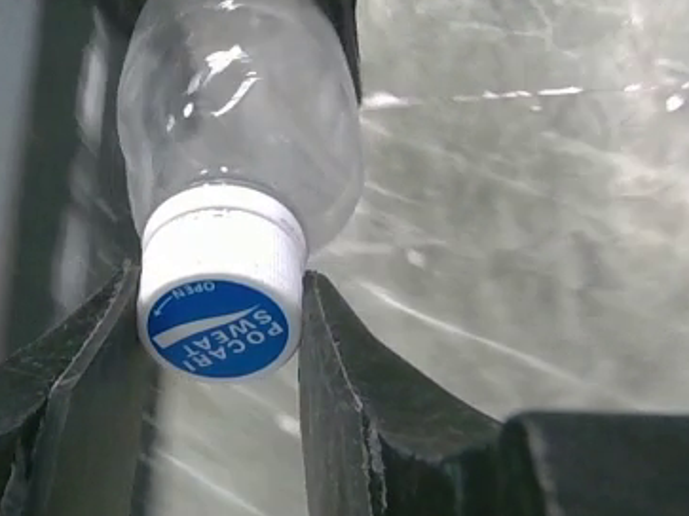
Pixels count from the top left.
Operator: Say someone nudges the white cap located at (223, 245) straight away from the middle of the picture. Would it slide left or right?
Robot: Left.
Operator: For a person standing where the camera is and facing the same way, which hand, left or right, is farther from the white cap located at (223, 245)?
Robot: Right.
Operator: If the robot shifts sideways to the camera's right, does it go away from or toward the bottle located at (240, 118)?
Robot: Away from.
